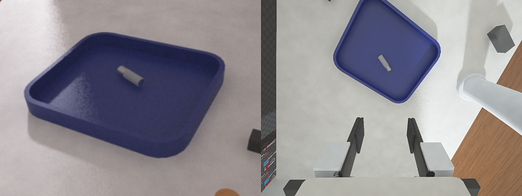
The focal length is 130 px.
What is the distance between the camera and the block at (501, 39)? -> 14.1in.
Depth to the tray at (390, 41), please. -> 14.6in.
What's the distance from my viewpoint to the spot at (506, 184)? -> 68.3in.
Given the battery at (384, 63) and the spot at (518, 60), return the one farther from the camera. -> The spot at (518, 60).
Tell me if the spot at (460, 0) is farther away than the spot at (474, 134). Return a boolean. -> False
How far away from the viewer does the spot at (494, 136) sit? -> 56.6in.
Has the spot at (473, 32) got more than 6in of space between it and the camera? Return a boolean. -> True
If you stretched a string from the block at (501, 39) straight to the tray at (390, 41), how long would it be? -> 11.8in.
